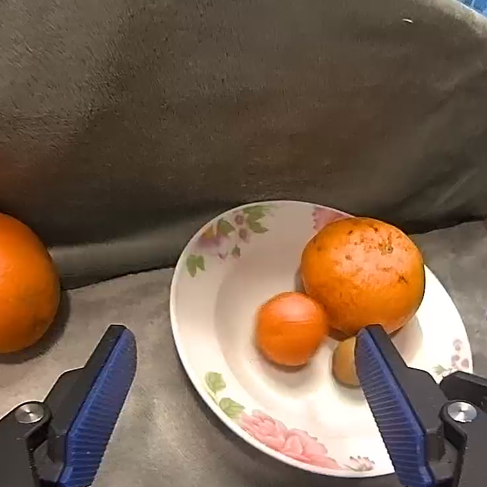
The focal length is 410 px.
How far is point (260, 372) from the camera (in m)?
0.198
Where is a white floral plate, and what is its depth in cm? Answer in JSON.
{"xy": [228, 289], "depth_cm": 22.1}
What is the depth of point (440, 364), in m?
0.211
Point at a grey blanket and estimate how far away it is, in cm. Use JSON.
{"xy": [122, 51], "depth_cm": 13.6}
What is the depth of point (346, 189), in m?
0.271
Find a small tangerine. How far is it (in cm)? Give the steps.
Pixel: (292, 329)
Endpoints: (265, 358), (311, 298)
Apparent size = √((311 − 265)² + (358 − 298)²) = 76 px
Real size ≈ 3.7 cm
Distance from the camera = focal length × real size / apparent size = 410 × 3.7 / 76 = 20.0 cm
